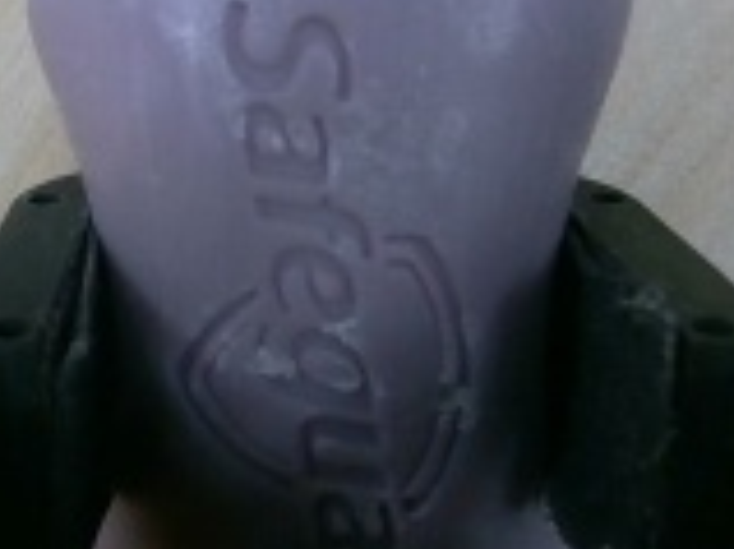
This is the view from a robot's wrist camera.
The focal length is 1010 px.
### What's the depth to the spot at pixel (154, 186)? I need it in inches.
approximately 2.9 inches

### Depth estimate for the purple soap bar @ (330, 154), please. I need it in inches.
approximately 2.8 inches

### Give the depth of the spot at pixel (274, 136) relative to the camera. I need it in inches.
approximately 2.8 inches

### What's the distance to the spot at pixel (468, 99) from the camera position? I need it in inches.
approximately 2.9 inches

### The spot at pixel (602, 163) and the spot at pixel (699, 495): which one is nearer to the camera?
the spot at pixel (699, 495)

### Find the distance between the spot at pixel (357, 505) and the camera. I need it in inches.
approximately 3.2 inches

